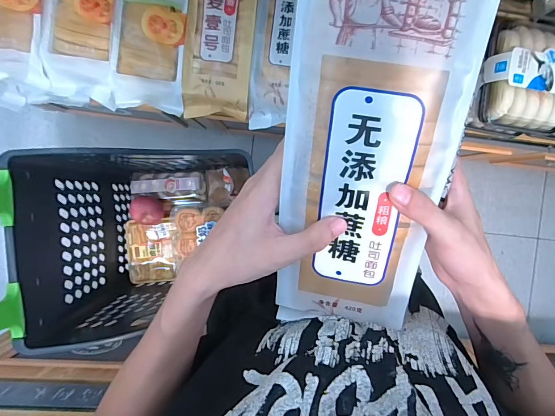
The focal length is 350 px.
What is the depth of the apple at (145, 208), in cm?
97.2
